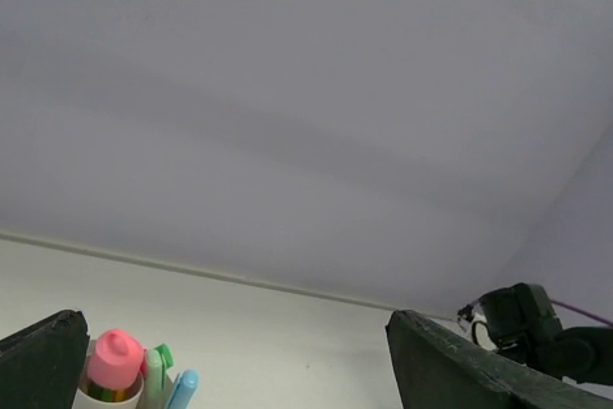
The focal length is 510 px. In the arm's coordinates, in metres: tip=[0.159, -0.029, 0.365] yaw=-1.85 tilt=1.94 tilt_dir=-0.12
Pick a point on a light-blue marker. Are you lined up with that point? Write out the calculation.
Light-blue marker: at (187, 383)
Spot straight below the gripper: below the image
Gap right in the image: about 0.028 m
Gap up in the image: about 0.213 m
Image right, in the arm's axes = (cos(yaw), sin(yaw)) = (cos(-1.85), sin(-1.85)) = (-0.276, -0.961)
Image up, in the arm's axes = (-sin(yaw), cos(yaw)) = (0.961, -0.276)
Move = gap right * image right + gap up * image up = 0.028 * (-0.276, -0.961) + 0.213 * (0.961, -0.276) = (0.197, -0.086) m
New position = tip + move = (0.159, -0.029) + (0.197, -0.086) = (0.356, -0.115) m
Distance to move = sqrt(0.197^2 + (-0.086)^2) = 0.215 m
Lined up (within 0.02 m)? 0.215 >= 0.02, so no
